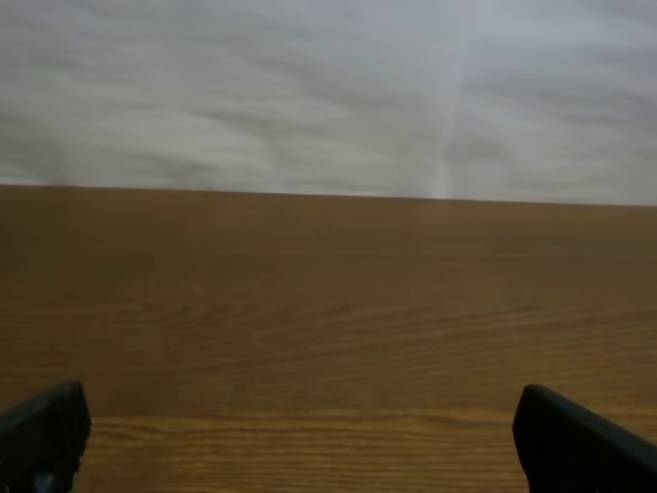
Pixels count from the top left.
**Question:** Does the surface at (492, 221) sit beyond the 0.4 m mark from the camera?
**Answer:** Yes

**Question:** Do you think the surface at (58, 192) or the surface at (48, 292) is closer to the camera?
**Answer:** Closer: the surface at (48, 292)

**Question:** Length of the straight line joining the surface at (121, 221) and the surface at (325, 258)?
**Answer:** ~0.247 m

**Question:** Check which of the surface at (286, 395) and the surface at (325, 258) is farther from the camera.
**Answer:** It's the surface at (325, 258).

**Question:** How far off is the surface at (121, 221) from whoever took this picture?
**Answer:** The camera is 0.510 m from the surface at (121, 221).

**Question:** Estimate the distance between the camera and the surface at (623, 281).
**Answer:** It's about 0.521 m away.

